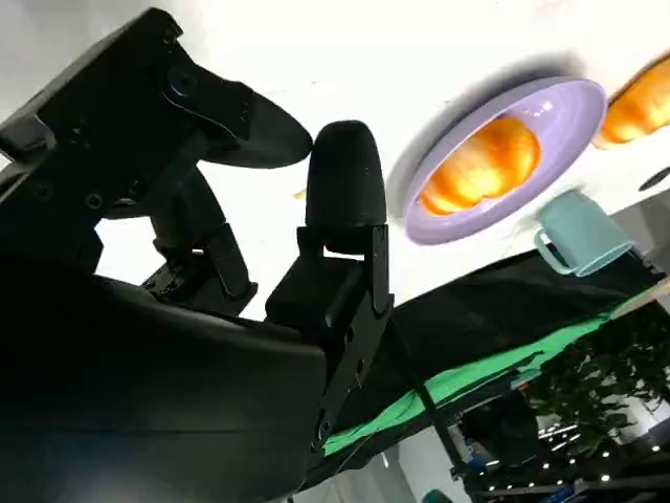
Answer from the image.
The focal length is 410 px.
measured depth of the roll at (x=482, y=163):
30.6 cm
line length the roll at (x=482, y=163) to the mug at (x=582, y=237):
28.7 cm
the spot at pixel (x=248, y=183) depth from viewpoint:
26.5 cm
